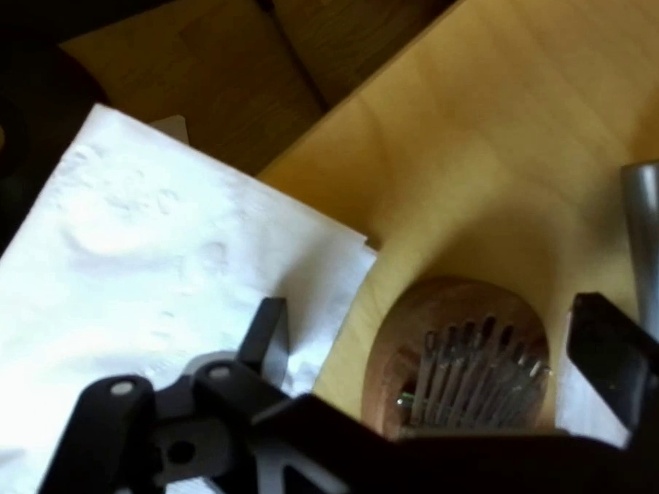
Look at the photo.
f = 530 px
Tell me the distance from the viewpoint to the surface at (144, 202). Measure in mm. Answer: 149 millimeters
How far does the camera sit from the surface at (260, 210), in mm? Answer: 151 millimeters
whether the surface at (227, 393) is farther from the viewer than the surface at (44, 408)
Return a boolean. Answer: false
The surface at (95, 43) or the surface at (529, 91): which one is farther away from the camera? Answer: the surface at (95, 43)
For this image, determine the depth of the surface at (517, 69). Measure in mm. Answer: 172 millimeters
